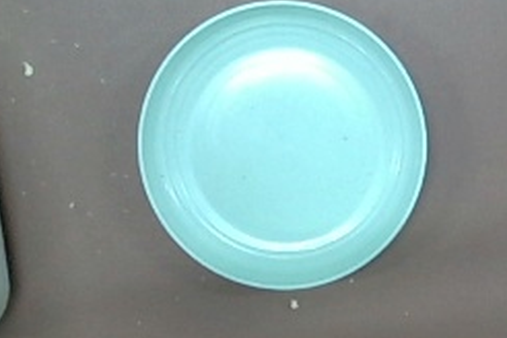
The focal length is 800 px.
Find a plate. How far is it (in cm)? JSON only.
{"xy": [281, 137], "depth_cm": 56.2}
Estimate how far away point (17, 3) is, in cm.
55.4
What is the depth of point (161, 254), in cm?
58.4
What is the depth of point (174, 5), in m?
0.55
